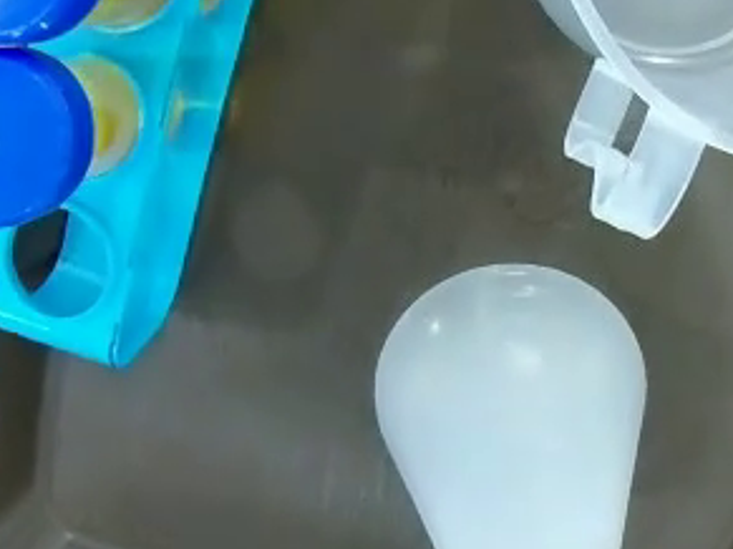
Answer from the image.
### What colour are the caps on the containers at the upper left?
The caps are deep blue.

### Point column 479, row 81 further away than the spot at column 520, row 479? (yes/no)
Yes.

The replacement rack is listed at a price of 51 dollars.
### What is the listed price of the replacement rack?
51 dollars

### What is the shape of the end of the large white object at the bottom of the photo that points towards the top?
The end is rounded, like a dome.

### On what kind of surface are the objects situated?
A smooth, dark grey-brown surface

